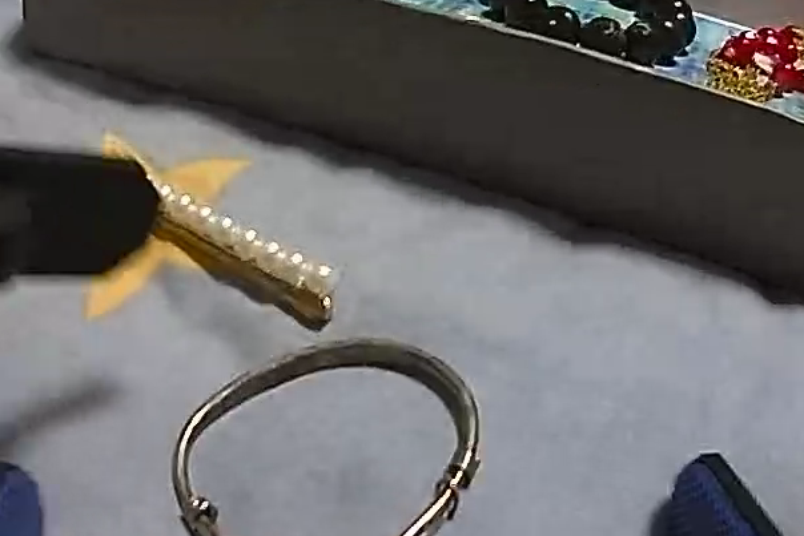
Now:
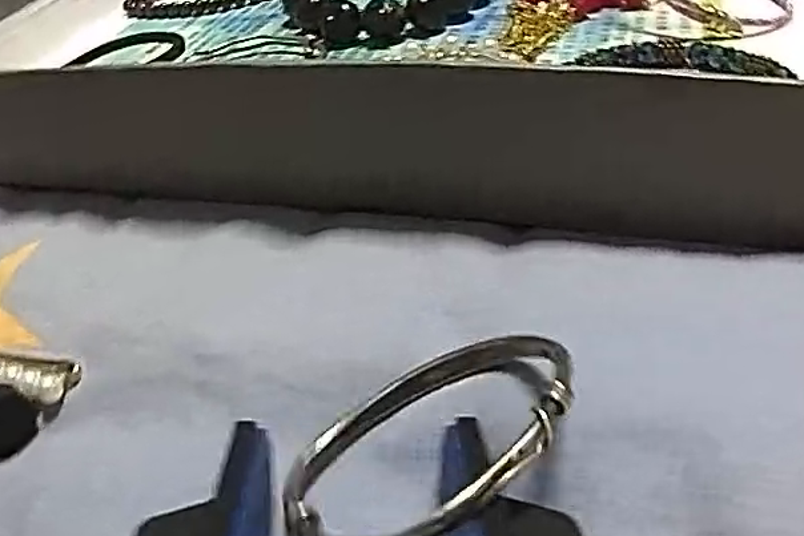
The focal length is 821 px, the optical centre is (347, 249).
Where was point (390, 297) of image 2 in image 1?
[677, 330]
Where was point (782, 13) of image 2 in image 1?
out of view
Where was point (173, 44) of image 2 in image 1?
out of view
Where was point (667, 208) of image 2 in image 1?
out of view
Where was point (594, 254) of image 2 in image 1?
out of view
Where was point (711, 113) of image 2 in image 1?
out of view
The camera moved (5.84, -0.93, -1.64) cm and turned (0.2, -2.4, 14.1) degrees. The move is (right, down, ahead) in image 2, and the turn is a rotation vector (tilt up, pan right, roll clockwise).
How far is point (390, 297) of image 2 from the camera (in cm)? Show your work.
Match in image 1: (677, 330)
Lens distortion: too large to triangulate
Estimated depth ~ 15.2 cm
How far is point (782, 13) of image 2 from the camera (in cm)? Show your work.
Match in image 1: out of view, so can't triangulate
Estimated depth ~ 23.0 cm
